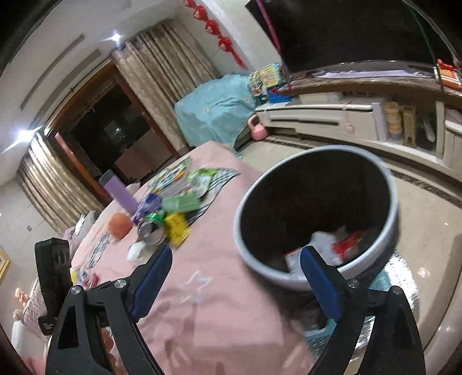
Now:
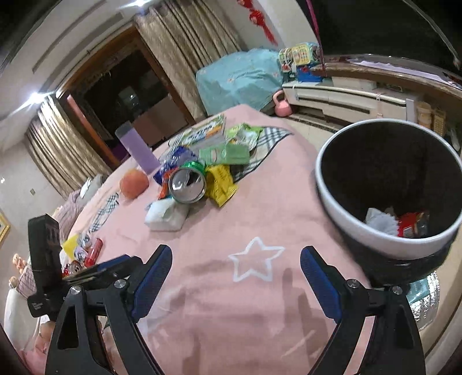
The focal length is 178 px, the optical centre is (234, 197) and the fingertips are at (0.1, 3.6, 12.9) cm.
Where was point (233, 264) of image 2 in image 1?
[181, 291]
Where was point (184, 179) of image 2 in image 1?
[148, 229]
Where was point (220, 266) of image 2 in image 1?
[173, 292]
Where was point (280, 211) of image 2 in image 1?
[214, 249]
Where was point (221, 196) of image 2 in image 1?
[177, 238]
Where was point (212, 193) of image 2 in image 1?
[171, 237]
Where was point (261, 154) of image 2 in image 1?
[210, 198]
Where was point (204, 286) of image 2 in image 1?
[163, 307]
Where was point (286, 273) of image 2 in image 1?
[213, 297]
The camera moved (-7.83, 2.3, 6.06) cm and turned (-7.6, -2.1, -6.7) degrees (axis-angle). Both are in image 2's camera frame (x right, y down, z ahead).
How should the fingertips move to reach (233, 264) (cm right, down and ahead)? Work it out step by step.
Same point in image 1: (181, 291)
Lens distortion: too large to triangulate
Estimated depth ~ 17.6 cm
Right of the camera ~ -0.1 cm
Down from the camera ~ 6.9 cm
Offset = (right, down, depth) - fingertips = (-0.1, 6.9, 17.6) - (0.1, 3.6, 12.9) = (-0.2, 3.3, 4.7) cm
If I closed now, would that point be between the fingertips? no
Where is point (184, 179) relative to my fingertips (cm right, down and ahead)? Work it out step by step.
Same point in image 1: (148, 229)
Lens distortion: too large to triangulate
Estimated depth ~ 24.0 cm
Right of the camera ~ -7.0 cm
Down from the camera ~ -2.6 cm
Offset = (right, down, depth) - fingertips = (-7.0, -2.6, 24.0) - (0.1, 3.6, 12.9) = (-7.1, -6.2, 11.1) cm
If I closed now, would that point be between the fingertips? no
